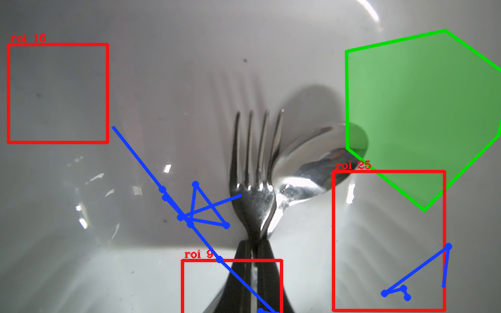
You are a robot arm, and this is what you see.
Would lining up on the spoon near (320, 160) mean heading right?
yes

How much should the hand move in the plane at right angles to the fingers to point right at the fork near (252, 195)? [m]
0.000 meters to the right and 0.034 meters up

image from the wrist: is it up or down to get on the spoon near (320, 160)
up

